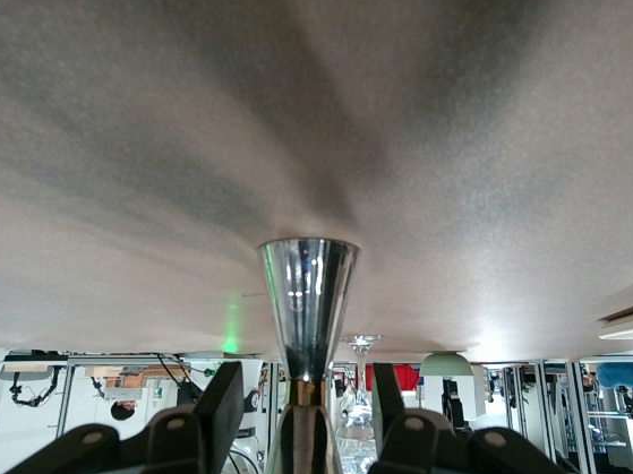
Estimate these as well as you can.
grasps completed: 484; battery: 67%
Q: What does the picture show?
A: An upside-down view of a shiny metal jigger-like object between black gripper fingers on a pale surface, with a wine glass and a cluttered room behind it.
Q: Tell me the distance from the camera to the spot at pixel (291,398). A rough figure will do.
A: 153 mm
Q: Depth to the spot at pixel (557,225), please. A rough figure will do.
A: 138 mm
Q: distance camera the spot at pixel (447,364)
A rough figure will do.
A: 1054 mm
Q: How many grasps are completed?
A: 484 grasps have been completed.
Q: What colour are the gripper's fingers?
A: Black.
